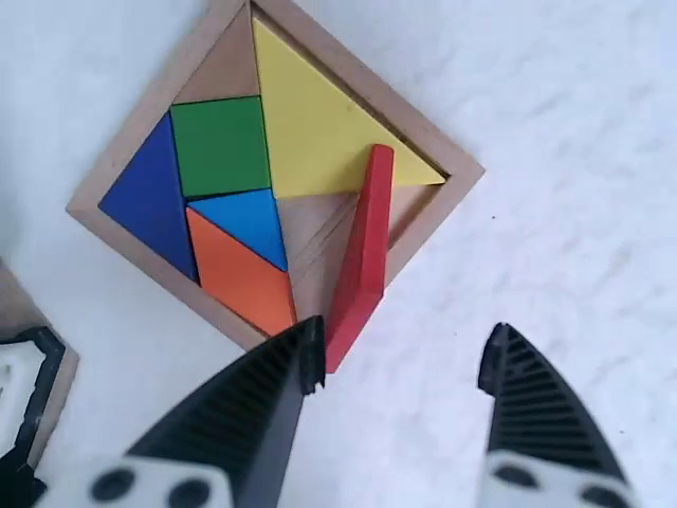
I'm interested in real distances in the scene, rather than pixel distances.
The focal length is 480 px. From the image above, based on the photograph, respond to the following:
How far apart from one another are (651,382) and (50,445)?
0.897 ft

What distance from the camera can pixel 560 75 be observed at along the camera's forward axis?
0.634ft

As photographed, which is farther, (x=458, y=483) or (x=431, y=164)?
(x=458, y=483)

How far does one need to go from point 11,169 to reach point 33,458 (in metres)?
0.126

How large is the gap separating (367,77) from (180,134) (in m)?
0.077

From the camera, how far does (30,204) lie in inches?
7.80

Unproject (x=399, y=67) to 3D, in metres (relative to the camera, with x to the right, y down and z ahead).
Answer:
(0.020, -0.075, 0.191)

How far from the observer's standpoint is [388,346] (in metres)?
0.211

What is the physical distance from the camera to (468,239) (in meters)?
0.204

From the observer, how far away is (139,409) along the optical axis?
214 mm

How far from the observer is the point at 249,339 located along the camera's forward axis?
0.675 feet

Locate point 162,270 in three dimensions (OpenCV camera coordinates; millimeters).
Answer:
(-78, 7, 198)

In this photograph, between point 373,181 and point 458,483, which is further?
point 458,483

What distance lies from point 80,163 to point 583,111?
0.206m

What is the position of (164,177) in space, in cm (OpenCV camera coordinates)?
(-7.4, -3.1, 19.1)

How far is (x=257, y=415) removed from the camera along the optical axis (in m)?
0.092

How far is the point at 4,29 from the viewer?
0.186 meters

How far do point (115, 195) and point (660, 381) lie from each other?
0.820 ft

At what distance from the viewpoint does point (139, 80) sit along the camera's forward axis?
0.191 meters

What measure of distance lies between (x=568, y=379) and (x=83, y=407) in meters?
0.218
